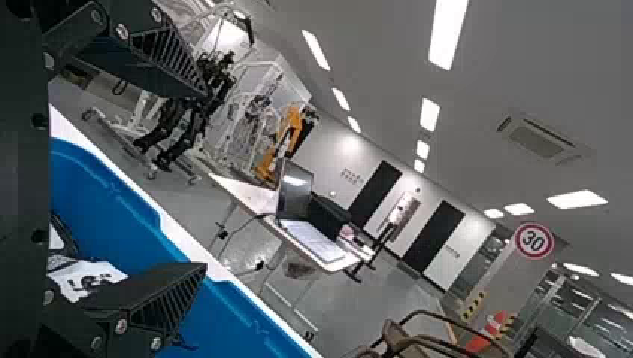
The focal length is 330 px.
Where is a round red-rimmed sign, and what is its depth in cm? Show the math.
Pixel: (535, 240)
Opposite edges: (516, 233), (553, 248)
Size in the image = sqrt((553 - 516)^2 + (248 - 233)^2) = 40 px
Physical size ≈ 49.9 cm
Distance = focal length * physical size / size in the image = 330 * 49.9 / 40 = 411.7 cm
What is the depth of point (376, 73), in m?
5.043
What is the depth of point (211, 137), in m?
5.197
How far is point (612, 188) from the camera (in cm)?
369.5
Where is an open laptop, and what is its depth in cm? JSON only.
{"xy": [296, 193], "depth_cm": 132.8}
